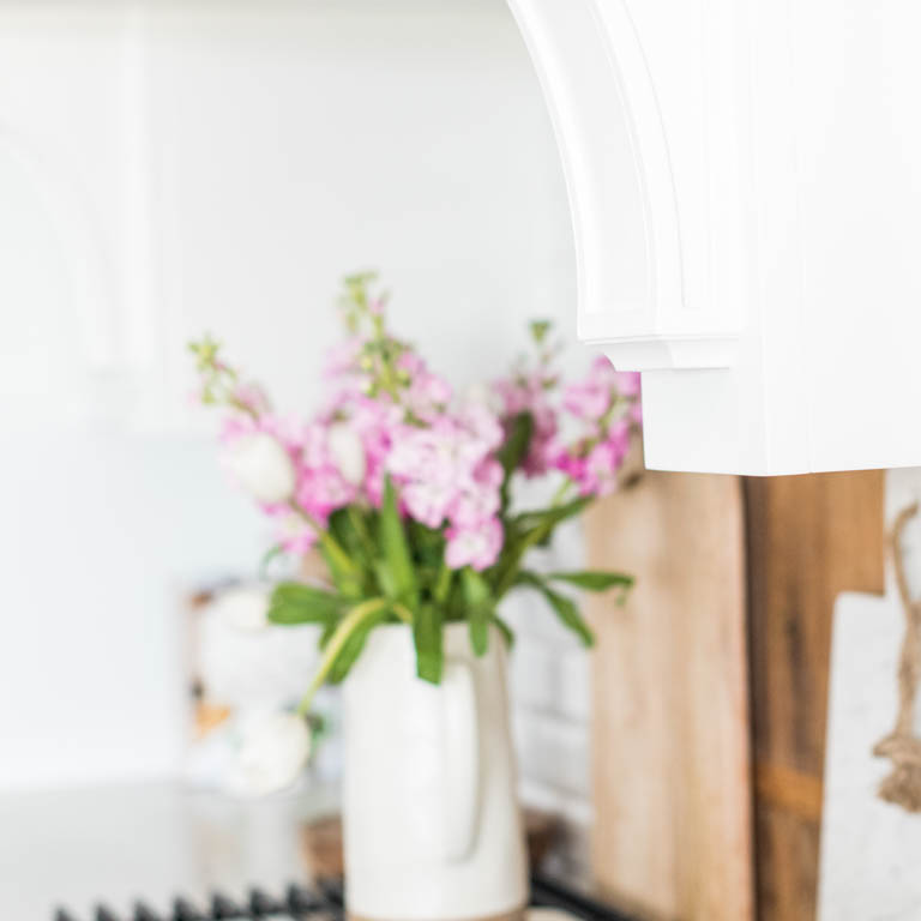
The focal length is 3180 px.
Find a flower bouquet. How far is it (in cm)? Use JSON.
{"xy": [425, 599], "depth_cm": 224.3}
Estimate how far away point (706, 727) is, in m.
2.331
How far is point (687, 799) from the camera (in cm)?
236.5
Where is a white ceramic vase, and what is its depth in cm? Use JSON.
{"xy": [433, 808], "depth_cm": 220.3}
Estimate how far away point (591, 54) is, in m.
1.647
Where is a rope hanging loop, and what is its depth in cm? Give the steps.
Location: (909, 679)
Edge pixels: (906, 808), (916, 504)
Size in the image = sqrt((916 - 906)^2 + (808 - 504)^2) = 304 px
True size: about 19.6 cm
Depth = focal length * true size / size in the image = 3180 * 19.6 / 304 = 205.0 cm
